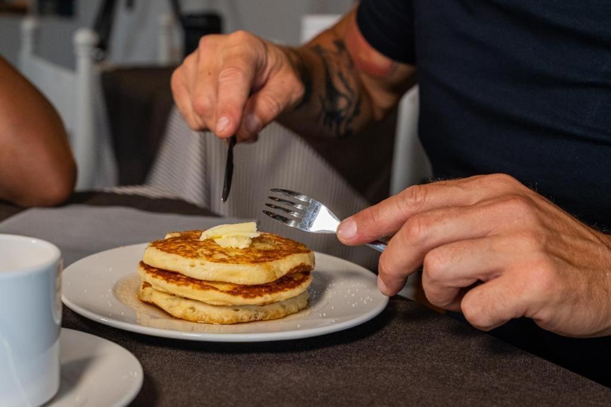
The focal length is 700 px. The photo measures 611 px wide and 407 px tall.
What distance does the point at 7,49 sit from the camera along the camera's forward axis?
6.26 m

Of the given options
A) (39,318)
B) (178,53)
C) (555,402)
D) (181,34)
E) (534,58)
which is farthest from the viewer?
(181,34)

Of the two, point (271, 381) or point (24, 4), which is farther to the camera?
point (24, 4)

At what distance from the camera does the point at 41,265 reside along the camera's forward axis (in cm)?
40

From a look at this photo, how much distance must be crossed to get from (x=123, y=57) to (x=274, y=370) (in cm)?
638

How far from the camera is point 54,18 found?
6.85m

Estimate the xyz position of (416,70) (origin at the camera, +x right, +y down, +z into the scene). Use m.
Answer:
(0.23, -0.28, 1.47)

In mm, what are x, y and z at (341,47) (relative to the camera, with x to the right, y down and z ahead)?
(74, -324, 1457)

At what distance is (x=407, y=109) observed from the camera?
214 cm

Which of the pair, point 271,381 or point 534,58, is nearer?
point 271,381

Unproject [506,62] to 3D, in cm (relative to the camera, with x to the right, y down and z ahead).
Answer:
(30, -21, 105)

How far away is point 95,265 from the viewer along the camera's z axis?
27.4 inches

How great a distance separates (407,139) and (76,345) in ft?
5.87

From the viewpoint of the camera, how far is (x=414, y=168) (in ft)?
7.15

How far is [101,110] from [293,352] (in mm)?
2467

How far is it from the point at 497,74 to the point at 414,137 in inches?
43.5

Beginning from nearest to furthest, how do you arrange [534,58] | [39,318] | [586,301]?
[39,318]
[586,301]
[534,58]

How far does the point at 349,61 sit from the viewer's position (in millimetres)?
1452

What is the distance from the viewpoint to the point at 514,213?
1.87ft

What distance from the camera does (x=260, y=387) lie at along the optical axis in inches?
19.0

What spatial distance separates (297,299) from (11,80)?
24.2 inches

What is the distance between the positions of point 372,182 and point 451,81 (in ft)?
4.01
